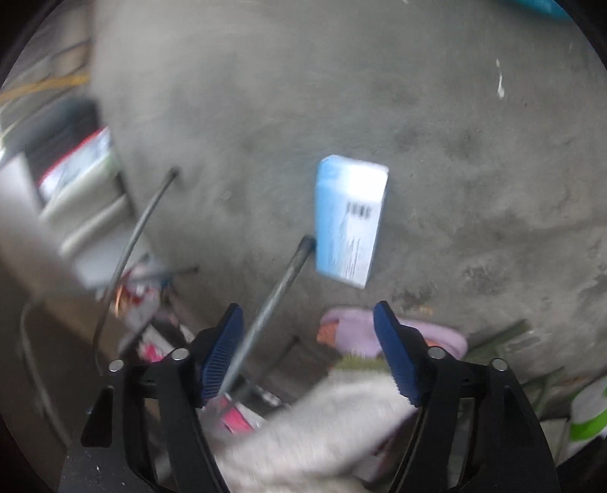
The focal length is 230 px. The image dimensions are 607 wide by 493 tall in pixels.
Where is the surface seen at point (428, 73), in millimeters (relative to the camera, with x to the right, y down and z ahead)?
(82, -123, 112)

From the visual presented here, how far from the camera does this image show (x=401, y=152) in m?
0.17

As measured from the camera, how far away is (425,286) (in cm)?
23.7

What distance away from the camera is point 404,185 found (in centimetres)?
18.2

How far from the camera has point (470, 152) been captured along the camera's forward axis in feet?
0.43

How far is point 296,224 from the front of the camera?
11.13 inches

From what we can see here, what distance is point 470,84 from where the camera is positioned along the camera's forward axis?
10.0cm

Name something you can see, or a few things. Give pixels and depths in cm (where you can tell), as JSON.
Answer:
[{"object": "light blue carton", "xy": [349, 220], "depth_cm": 23.6}, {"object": "fuzzy sleeve", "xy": [323, 428]}, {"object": "pink slipper", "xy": [356, 325], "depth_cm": 33.3}, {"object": "concrete floor", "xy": [455, 132], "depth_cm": 13.0}]

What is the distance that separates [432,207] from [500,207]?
0.208 feet

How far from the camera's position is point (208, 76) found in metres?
0.20

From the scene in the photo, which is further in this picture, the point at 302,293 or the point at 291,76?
the point at 302,293

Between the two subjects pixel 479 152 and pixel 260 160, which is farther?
pixel 260 160

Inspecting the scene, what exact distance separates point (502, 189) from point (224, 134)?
0.30 m

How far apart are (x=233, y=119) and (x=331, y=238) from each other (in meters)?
0.18

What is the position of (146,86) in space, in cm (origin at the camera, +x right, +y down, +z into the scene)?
(-28.8, -28.5, 25.0)

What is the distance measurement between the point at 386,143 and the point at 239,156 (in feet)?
0.58

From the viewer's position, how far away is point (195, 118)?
0.25 m

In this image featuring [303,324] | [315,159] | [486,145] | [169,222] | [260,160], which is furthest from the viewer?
[169,222]
